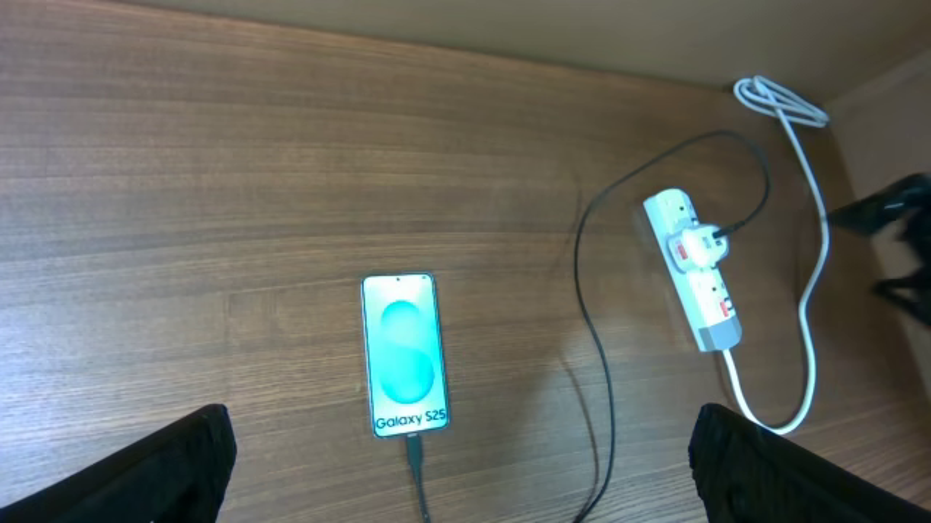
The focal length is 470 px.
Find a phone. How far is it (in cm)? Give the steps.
Location: (409, 401)
Endpoints: (396, 275), (411, 431)
Span in the image = sqrt((411 - 396)^2 + (431 - 275)^2) = 157 px
True span: about 14.4 cm
Depth = focal length * true span / span in the image = 470 * 14.4 / 157 = 43.1 cm
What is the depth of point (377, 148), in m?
0.49
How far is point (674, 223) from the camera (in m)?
0.59
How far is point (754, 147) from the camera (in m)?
0.73
